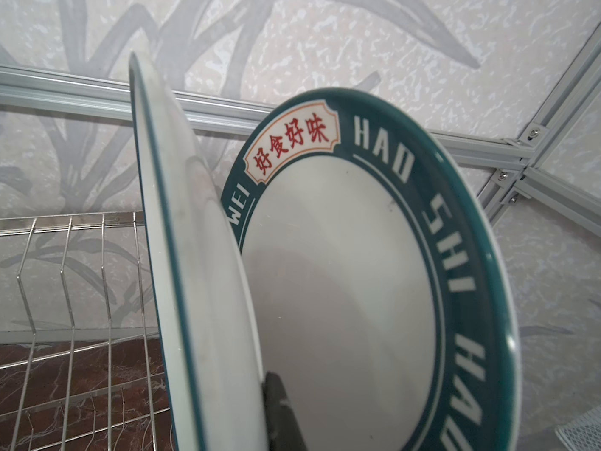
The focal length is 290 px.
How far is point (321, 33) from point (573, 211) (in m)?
0.384

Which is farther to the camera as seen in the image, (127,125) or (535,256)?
(535,256)

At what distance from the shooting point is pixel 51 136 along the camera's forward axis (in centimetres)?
28.6

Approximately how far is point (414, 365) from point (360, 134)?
8.4cm

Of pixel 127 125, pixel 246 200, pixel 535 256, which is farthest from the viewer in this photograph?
pixel 535 256

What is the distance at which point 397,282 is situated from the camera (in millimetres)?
121

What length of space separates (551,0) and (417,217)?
440mm

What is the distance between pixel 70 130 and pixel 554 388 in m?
0.717

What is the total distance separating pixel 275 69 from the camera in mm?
330

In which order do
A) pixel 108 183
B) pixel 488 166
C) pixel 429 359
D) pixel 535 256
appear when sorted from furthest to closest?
pixel 535 256
pixel 488 166
pixel 108 183
pixel 429 359

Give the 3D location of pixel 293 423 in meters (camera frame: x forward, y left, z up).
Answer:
(0.071, 0.002, -0.045)

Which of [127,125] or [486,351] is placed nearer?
[486,351]

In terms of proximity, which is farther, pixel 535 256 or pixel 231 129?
pixel 535 256

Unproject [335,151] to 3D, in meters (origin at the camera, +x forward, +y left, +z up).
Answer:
(0.145, -0.016, 0.034)

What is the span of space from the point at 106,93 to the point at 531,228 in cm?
60.6

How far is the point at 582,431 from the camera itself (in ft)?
1.177

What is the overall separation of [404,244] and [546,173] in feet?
1.592

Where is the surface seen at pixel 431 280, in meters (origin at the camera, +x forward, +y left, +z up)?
(0.106, -0.042, -0.017)

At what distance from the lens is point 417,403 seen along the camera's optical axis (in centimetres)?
11.0

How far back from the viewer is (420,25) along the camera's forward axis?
357 mm

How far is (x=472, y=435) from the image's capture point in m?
0.087

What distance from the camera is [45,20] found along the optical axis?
232 millimetres

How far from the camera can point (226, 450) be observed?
0.060 m
